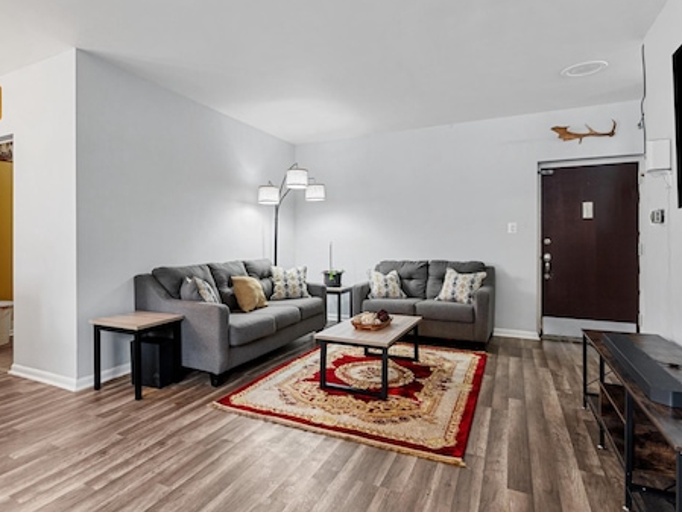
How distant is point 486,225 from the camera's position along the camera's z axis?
213 inches

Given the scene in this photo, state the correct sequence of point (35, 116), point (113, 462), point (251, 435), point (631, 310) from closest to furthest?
point (113, 462) → point (251, 435) → point (35, 116) → point (631, 310)

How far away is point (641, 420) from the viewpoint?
2204mm

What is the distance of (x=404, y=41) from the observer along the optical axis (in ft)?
10.5

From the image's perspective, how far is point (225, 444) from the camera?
2.40 meters

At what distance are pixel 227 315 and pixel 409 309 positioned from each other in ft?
7.14

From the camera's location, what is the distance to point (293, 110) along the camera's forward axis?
4.76 metres

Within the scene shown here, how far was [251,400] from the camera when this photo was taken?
3.04 metres

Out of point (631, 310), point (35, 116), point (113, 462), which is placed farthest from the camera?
point (631, 310)

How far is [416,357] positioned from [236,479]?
233 cm

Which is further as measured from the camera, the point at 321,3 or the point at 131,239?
the point at 131,239

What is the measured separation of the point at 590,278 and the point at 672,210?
2.50 m

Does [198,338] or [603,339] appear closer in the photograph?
[603,339]

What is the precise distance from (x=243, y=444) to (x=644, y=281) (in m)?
3.22

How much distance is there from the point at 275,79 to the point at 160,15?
1.33 m

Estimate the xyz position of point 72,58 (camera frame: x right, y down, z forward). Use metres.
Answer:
(-2.05, -1.51, 3.07)

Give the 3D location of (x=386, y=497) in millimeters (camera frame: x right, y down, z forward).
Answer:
(187, 1056, 1987)

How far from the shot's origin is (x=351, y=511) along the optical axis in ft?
6.15

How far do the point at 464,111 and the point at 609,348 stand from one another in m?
3.34

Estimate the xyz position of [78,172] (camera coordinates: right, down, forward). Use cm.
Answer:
(-200, -63, 310)

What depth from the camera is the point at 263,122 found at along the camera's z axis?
5200 mm

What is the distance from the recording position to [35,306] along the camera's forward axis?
3335 mm

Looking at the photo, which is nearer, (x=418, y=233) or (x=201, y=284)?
(x=201, y=284)
